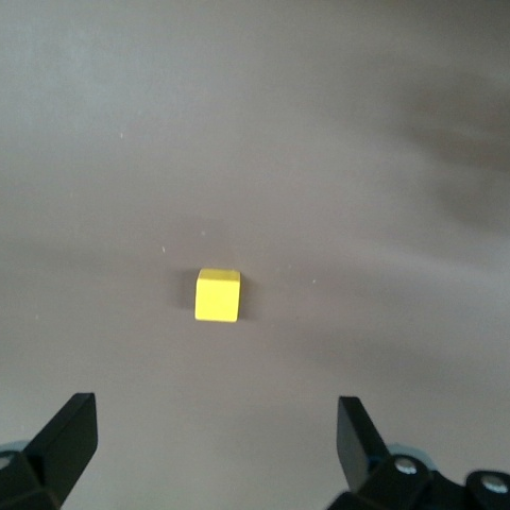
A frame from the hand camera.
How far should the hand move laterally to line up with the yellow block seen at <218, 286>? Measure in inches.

About 0.8 in left, I think.

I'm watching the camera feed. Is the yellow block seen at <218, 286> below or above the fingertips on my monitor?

The yellow block seen at <218, 286> appears above the fingertips in the image.

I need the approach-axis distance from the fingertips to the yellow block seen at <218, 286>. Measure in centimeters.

Approximately 31.0 cm.

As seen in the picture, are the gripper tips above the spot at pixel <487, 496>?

Yes.

